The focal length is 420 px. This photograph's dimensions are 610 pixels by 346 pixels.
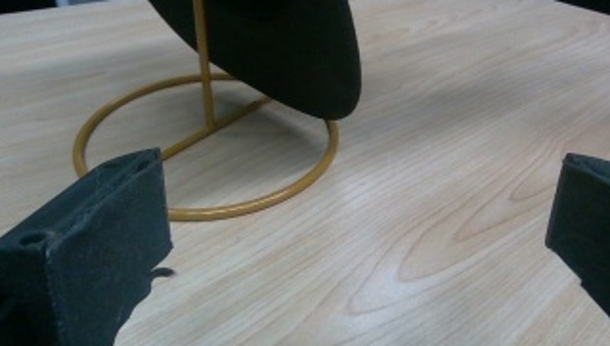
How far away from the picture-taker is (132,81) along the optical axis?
0.320 metres

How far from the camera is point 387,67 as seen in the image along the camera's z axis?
35.4 centimetres

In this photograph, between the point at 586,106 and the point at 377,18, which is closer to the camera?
the point at 586,106

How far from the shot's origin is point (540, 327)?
6.29 inches

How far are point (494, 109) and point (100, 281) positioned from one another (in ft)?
0.968

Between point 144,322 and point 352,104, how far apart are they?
0.467 feet

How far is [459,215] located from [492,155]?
6.6 cm

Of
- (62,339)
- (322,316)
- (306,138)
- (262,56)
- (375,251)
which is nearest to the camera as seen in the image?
(62,339)

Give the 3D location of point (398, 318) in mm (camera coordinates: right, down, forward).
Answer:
(37, 57, 163)

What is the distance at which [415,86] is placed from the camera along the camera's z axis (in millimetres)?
326

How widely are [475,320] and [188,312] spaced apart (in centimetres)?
11.2

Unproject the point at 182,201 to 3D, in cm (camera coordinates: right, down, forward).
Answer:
(-6.2, 1.4, 21.4)

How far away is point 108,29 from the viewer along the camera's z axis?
0.405 metres

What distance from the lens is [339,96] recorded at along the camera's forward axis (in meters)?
0.217

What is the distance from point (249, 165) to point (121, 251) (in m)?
0.164

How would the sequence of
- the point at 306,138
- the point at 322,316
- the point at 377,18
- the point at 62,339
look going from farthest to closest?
the point at 377,18, the point at 306,138, the point at 322,316, the point at 62,339

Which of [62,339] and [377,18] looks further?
[377,18]

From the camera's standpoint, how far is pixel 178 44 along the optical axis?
38.1 centimetres

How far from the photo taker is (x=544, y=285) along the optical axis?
0.175 metres

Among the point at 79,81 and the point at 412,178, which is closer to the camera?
the point at 412,178

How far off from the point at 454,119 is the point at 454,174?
0.217 feet

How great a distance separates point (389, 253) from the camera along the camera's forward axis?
0.189m

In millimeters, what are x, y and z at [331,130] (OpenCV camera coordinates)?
(18, -27, 265)
